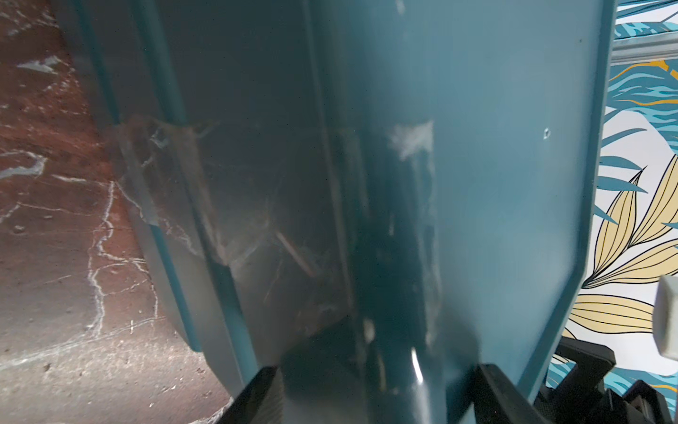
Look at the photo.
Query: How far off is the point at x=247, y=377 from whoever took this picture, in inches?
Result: 4.9 inches
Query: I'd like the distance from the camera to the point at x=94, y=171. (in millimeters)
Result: 210 millimeters
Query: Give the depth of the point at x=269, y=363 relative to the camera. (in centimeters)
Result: 10.6 centimeters
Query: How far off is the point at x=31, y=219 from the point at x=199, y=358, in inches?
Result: 5.6 inches
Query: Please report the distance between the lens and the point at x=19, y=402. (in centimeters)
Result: 20.9 centimeters
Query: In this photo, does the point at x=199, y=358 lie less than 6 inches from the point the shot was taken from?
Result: no
